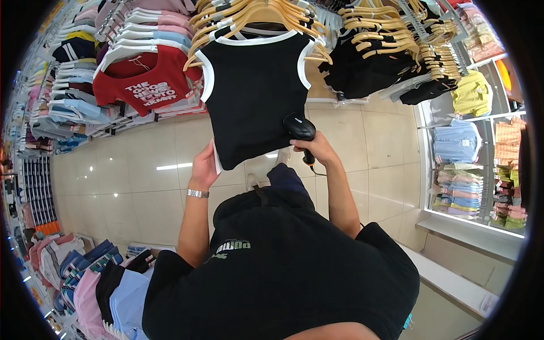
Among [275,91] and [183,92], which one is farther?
[183,92]

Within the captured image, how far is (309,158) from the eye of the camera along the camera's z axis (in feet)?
1.734

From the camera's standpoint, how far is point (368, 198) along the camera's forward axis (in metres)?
1.416

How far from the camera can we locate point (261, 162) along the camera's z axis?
136.2 centimetres

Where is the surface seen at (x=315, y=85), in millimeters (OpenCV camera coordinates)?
(413, -694, 1296)

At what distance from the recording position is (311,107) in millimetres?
1367

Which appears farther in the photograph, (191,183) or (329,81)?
(329,81)

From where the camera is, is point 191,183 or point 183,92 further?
point 183,92

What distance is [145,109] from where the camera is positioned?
2.205ft

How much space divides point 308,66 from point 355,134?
0.722 metres

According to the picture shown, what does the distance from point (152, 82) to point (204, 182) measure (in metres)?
0.476

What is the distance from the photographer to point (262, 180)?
1347 mm

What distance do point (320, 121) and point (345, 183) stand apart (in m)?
1.087

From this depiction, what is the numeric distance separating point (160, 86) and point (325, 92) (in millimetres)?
1226

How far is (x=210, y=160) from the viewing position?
17.14 inches

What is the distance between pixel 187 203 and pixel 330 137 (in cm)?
132.5

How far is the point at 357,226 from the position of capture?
420 mm

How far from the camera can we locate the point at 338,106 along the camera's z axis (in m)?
1.345

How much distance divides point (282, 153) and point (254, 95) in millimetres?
893

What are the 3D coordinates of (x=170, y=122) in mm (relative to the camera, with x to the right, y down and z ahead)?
(-819, -399, 1291)

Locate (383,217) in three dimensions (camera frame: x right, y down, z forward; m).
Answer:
(1.173, 0.492, 1.406)
